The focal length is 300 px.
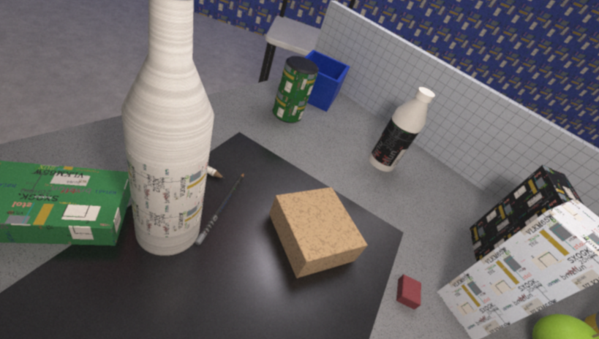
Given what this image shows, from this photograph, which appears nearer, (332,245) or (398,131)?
(332,245)

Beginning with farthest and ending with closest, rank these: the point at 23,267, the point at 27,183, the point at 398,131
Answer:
1. the point at 398,131
2. the point at 27,183
3. the point at 23,267

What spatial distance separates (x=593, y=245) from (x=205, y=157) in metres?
0.39

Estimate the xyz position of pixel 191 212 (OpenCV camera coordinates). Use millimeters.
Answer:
(-119, 48, 332)

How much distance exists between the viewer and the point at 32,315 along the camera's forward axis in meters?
0.29

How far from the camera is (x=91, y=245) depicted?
34.7 centimetres

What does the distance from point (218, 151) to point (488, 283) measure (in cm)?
43.6

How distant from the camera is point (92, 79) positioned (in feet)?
5.37

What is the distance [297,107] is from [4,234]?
47.0 cm

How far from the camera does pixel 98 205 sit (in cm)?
34.6

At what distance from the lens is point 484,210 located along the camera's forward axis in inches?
24.69

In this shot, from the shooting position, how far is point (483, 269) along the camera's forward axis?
383 mm

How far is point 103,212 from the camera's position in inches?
13.46

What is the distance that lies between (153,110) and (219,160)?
0.27 m

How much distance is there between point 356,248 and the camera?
0.41m

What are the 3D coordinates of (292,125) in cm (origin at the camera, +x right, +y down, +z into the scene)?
(-1.6, -9.4, 64.2)

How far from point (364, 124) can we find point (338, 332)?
0.49 m

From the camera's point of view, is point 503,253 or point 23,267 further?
point 503,253

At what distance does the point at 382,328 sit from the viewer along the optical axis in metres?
0.38

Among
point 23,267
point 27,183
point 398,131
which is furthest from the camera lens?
point 398,131

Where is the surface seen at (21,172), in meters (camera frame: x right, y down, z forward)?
(-0.321, 0.003, 0.347)

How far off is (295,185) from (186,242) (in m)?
0.21

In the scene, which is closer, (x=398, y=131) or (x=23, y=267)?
(x=23, y=267)
